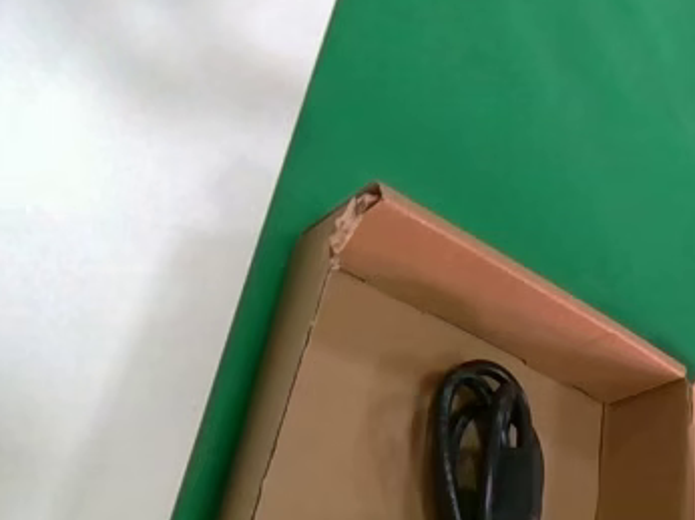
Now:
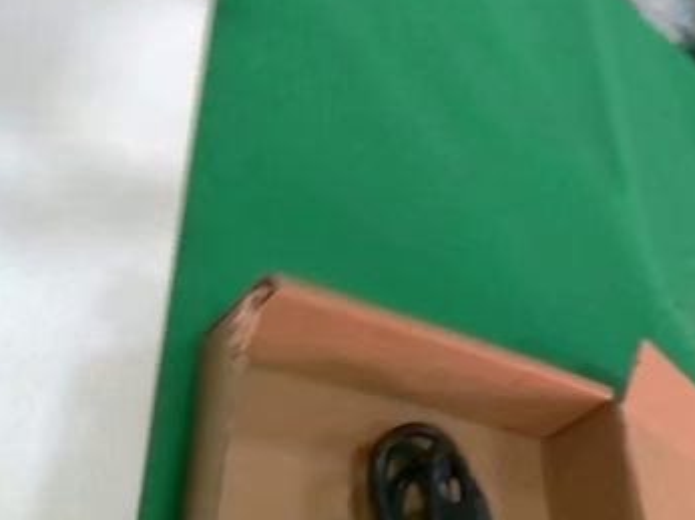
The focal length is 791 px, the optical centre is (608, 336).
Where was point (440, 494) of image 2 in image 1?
[500, 437]
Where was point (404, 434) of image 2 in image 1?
[475, 370]
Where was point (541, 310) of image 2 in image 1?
[626, 277]
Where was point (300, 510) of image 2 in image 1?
[362, 424]
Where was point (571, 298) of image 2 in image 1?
[658, 271]
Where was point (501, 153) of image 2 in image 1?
[615, 113]
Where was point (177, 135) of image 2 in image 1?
[310, 33]
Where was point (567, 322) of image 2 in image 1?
[650, 294]
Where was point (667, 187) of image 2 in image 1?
out of view
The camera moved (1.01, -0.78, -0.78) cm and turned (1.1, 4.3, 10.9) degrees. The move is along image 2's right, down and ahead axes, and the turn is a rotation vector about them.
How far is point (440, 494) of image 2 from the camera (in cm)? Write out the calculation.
In image 1: (500, 437)
Lens distortion: small
With the camera's turn undone = (500, 437) rotated by (-1.1, -4.3, -10.9) degrees = (462, 478)
Disparity in x = 462 − 440 = 22 px
Pixels from centre = 462 − 608 = -146 px
Depth = (focal length × move right − pixels from centre × move ahead) ÷ disparity = (791 × 1.01 − (-146) × (-0.78)) ÷ 22 = (798.91 − 113.88) ÷ 22 = 685.03 ÷ 22 = 31.1 cm
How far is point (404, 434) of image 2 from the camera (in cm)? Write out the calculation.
In image 1: (475, 370)
Lens distortion: small
With the camera's turn undone = (475, 370) rotated by (-1.1, -4.3, -10.9) degrees = (424, 416)
Disparity in x = 424 − 404 = 20 px
Pixels from centre = 424 − 608 = -184 px
Depth = (focal length × move right − pixels from centre × move ahead) ÷ disparity = (791 × 1.01 − (-184) × (-0.78)) ÷ 20 = (798.91 − 143.52) ÷ 20 = 655.39 ÷ 20 = 32.8 cm
